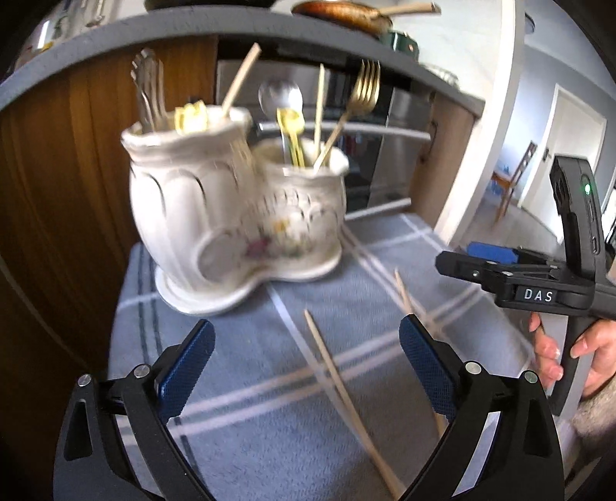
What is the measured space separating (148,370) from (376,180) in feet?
2.097

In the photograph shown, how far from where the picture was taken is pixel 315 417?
0.140m

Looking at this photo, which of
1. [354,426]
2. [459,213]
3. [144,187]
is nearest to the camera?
[144,187]

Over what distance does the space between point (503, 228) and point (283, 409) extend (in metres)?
2.429

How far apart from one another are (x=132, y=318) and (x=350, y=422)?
20.6 centimetres

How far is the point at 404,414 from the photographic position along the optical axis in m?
0.143

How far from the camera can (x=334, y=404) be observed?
14.9 cm

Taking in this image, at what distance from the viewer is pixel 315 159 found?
20.2 centimetres

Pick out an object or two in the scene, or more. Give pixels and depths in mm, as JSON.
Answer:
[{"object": "white ceramic double-pot utensil holder", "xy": [230, 215], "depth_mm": 134}, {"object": "blue checked cloth", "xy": [246, 392], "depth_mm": 148}]

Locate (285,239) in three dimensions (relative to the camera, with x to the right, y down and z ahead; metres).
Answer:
(-0.017, -0.012, 0.177)

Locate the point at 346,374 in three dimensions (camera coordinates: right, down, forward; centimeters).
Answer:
(3.0, 9.5, 16.9)

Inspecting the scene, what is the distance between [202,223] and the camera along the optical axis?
0.409 feet

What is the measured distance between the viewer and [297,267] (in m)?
0.210

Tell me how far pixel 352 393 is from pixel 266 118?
0.387 metres

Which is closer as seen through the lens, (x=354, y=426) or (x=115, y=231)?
(x=354, y=426)

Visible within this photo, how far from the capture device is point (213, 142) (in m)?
0.105

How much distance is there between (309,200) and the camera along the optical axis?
165 millimetres

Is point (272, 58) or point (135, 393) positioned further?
point (272, 58)
